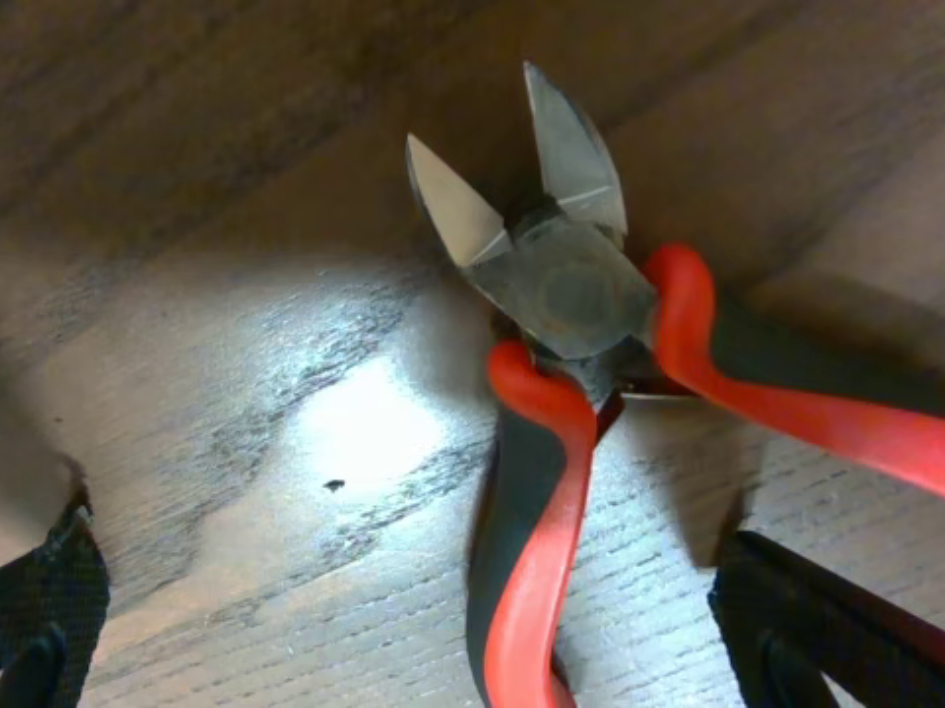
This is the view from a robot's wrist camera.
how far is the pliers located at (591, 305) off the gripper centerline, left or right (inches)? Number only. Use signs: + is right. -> +0.8
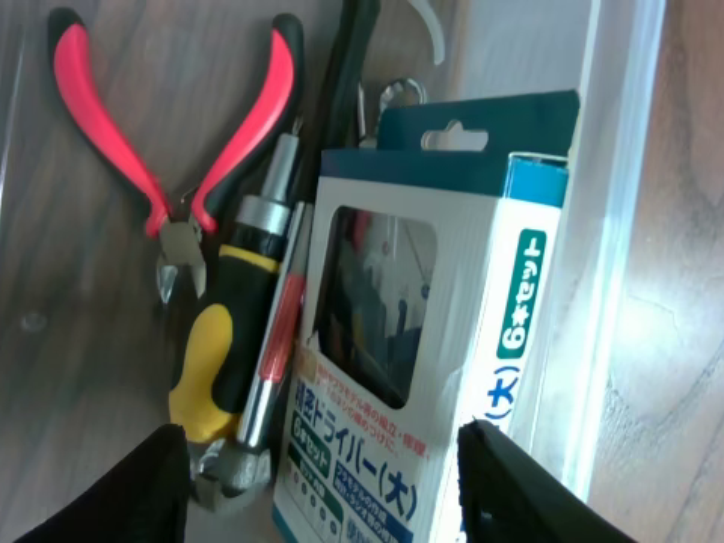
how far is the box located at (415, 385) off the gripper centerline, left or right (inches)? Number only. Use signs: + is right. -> +0.7
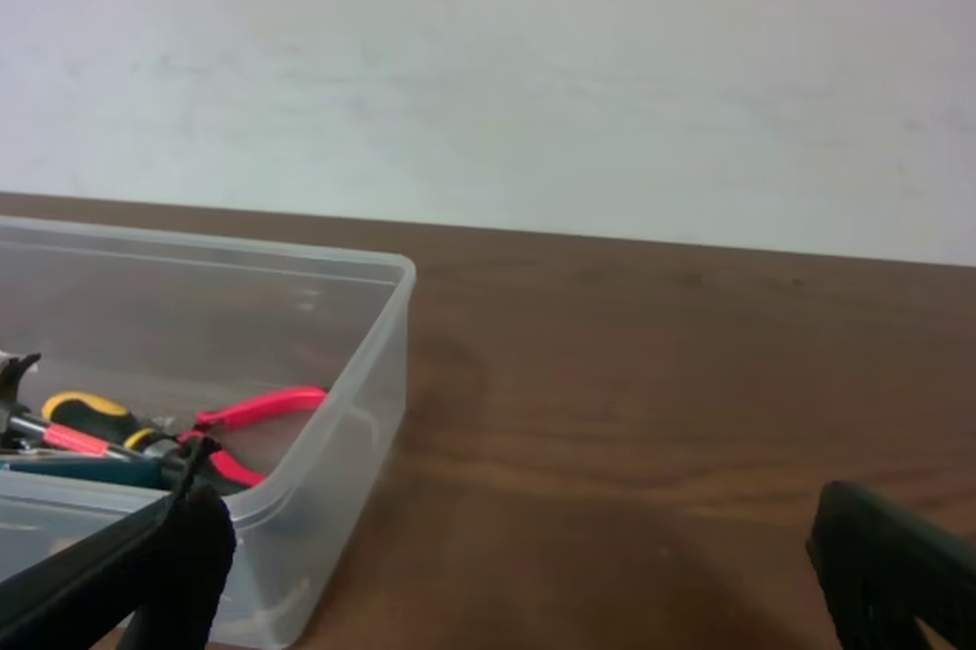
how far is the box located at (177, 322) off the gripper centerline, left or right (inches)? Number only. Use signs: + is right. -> -8.2
